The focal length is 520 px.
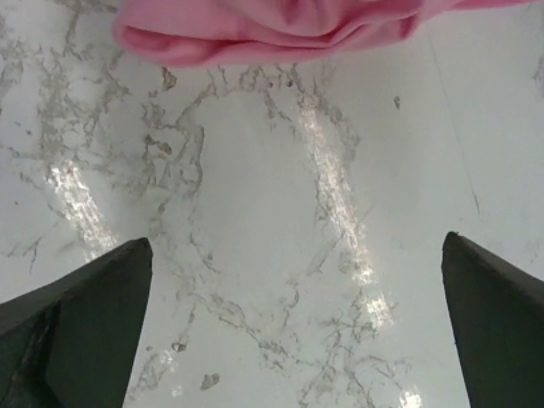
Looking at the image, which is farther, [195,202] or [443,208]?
[443,208]

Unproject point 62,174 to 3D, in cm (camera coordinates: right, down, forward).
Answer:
(-9.3, -1.3, 23.6)

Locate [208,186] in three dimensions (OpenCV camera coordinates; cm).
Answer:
(-3.0, -0.9, 25.0)

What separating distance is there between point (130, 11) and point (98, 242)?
0.11 metres

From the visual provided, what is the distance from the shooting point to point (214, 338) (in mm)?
265

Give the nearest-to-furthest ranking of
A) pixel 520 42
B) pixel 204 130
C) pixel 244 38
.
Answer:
1. pixel 244 38
2. pixel 204 130
3. pixel 520 42

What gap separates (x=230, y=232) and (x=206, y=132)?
0.163 feet

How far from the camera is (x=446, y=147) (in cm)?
27.1

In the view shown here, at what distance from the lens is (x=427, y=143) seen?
268mm

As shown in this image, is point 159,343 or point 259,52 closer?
point 259,52

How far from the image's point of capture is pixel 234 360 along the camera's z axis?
27.0cm

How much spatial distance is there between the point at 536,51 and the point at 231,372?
0.770ft

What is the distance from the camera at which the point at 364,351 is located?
0.932ft

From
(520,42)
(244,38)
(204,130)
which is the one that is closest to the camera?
(244,38)

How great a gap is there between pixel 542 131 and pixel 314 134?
132 mm

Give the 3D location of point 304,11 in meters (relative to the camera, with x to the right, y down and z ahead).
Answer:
(0.013, -0.076, 0.202)

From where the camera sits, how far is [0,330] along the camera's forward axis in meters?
0.09

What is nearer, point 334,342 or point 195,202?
point 195,202

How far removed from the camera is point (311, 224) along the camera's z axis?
26.4 centimetres

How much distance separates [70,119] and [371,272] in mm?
165

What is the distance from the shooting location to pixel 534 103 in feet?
0.91

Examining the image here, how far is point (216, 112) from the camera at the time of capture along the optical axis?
245mm

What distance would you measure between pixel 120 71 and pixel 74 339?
159 mm
